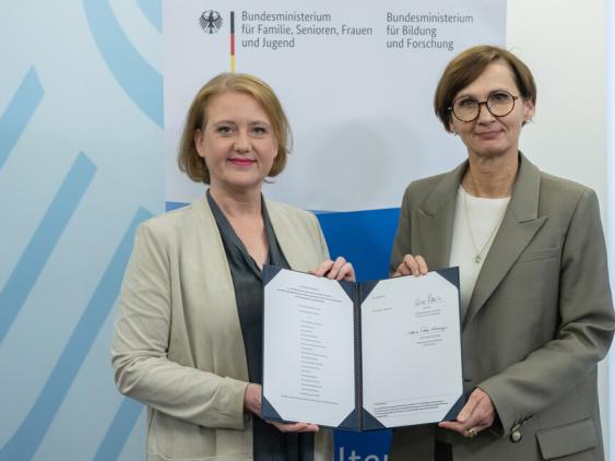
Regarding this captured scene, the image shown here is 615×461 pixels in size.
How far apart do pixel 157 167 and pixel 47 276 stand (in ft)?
1.90

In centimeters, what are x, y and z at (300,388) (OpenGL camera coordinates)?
(-2, -41, -231)

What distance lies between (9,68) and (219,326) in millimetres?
1493

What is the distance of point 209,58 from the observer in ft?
10.5

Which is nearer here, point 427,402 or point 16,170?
point 427,402

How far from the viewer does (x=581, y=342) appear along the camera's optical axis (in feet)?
7.90

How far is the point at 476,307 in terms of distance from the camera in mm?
2444

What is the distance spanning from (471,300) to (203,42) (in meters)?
1.40

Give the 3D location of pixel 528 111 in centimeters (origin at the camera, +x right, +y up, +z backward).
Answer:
(65, 35, -259)

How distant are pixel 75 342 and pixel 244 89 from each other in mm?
1360

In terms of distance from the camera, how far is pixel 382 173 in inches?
127

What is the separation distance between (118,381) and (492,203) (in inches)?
46.1

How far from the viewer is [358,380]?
2391 millimetres

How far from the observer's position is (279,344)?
7.63 ft

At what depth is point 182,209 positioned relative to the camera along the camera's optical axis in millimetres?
2643

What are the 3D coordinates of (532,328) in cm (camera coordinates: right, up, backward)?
(63, -27, -245)

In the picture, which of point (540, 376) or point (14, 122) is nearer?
point (540, 376)

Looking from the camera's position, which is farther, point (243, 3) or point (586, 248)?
point (243, 3)

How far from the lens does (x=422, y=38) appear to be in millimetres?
3197

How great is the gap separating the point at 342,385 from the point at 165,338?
0.51m

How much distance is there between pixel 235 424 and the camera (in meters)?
2.33
